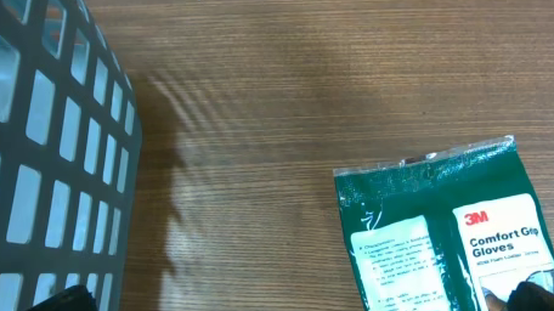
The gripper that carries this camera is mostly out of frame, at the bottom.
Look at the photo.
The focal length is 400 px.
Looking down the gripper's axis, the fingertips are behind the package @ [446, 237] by 14.2 cm.
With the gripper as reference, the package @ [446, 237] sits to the right.
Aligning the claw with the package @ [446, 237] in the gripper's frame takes 9.4 cm right and 8.3 cm down.
